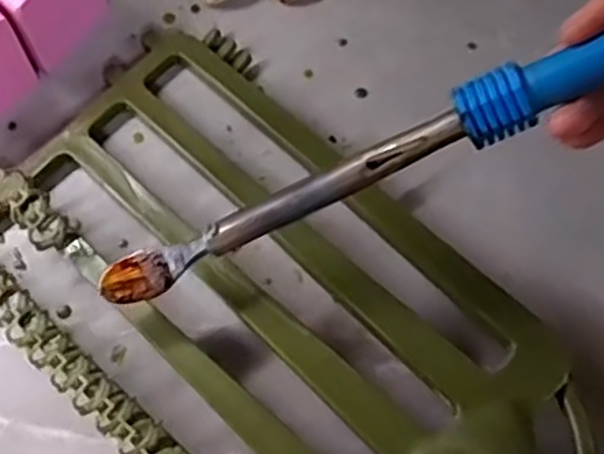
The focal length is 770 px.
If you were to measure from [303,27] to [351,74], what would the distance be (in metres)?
0.04

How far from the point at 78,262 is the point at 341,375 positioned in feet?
0.48

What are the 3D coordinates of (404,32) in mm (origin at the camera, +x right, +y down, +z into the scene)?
(58, -112, 465)

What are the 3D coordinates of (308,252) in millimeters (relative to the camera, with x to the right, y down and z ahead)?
(3, 13, 387)

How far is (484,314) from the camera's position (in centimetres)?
38.1

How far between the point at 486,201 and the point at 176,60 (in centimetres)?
18.9

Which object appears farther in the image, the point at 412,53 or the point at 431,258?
the point at 412,53

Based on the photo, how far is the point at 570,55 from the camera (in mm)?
296

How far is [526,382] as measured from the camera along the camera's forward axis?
36.7 centimetres

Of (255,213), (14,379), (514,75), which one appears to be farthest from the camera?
(14,379)

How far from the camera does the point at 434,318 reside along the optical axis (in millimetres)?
408

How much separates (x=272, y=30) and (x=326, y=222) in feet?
0.41

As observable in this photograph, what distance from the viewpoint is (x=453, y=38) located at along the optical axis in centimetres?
47.1

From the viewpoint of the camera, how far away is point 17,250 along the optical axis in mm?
408

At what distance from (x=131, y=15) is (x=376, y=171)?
217mm

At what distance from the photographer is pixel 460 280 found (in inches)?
15.20

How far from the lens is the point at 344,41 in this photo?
18.15 inches

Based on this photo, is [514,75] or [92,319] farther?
[92,319]

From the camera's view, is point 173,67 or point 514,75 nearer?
point 514,75

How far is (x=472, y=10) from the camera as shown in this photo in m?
0.48

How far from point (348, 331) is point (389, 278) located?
0.04 meters

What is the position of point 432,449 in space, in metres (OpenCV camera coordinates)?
(0.060, 0.102, 0.354)

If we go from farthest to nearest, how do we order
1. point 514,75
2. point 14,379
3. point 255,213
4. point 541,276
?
1. point 541,276
2. point 14,379
3. point 255,213
4. point 514,75
